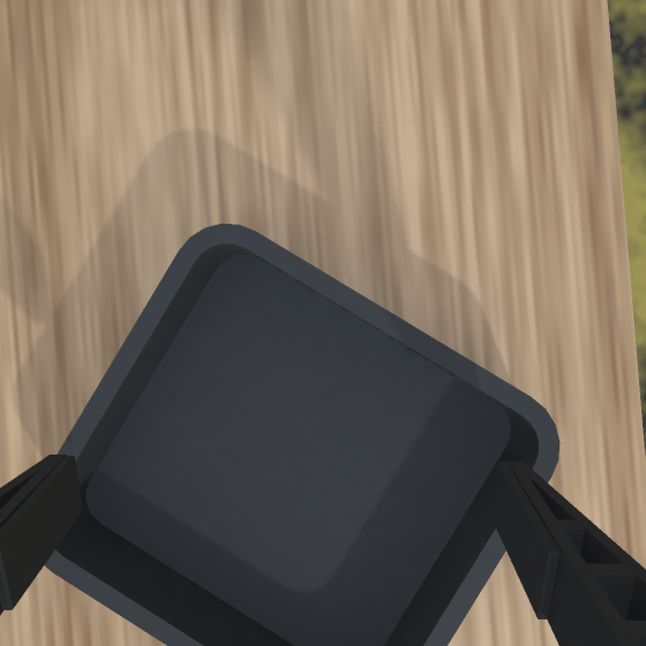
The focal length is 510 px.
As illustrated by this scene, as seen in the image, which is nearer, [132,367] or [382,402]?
[132,367]

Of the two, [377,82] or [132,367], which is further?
[377,82]

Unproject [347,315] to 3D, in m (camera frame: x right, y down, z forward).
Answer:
(0.008, -0.002, 0.168)

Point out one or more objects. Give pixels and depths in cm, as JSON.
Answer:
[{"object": "tray", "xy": [290, 463], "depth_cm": 16.9}]

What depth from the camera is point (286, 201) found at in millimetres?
172

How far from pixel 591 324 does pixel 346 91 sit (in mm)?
112

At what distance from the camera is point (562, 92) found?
169 mm

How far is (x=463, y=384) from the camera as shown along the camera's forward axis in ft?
0.546

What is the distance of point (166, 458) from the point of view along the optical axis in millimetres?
170

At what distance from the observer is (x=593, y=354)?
0.168 metres

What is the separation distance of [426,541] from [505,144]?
133 mm

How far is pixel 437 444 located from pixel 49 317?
5.42 inches

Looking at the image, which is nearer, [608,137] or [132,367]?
[132,367]

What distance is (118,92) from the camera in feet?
0.571

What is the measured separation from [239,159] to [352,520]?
12.6 cm

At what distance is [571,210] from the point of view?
0.168 metres

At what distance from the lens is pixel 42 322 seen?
175mm

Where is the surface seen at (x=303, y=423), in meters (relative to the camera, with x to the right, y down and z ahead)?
(-0.006, 0.033, 0.168)
